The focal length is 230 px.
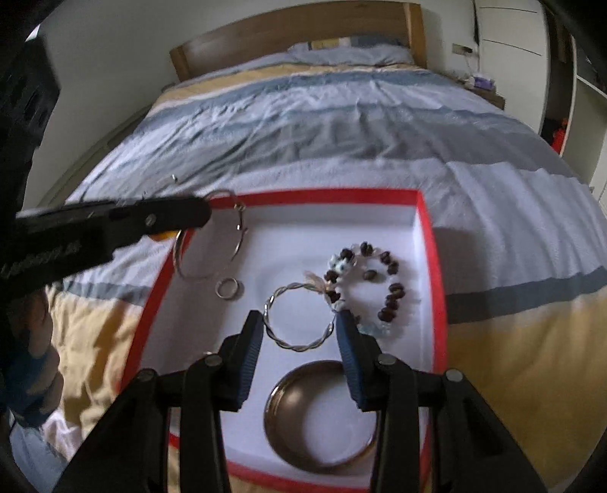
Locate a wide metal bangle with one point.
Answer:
[323, 415]

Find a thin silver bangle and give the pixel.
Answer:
[207, 248]

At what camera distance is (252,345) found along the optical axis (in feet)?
0.308

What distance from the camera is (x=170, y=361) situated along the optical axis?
0.521 ft

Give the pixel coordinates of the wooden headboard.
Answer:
(296, 38)

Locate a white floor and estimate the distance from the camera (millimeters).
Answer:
[297,250], 199 millimeters

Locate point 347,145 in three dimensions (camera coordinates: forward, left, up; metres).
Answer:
(0.292, -0.066, 0.153)

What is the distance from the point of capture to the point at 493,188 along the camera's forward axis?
0.193 metres

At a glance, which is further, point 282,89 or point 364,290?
point 282,89

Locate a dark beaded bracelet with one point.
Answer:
(374,281)

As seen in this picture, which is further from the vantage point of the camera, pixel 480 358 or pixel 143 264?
pixel 143 264

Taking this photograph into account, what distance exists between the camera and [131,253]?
0.251m

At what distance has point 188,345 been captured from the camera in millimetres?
167

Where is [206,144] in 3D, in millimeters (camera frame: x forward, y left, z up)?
(423, 197, 234)

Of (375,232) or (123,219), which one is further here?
(375,232)

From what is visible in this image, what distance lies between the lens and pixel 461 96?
444 millimetres

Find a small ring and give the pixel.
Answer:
(228, 288)

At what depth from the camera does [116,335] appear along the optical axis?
17.5cm

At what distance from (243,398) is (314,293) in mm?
108

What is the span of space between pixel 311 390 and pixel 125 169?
729 mm

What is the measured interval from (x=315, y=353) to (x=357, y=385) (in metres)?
0.076

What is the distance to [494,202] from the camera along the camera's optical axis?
181 millimetres

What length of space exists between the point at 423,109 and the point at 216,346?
0.535m
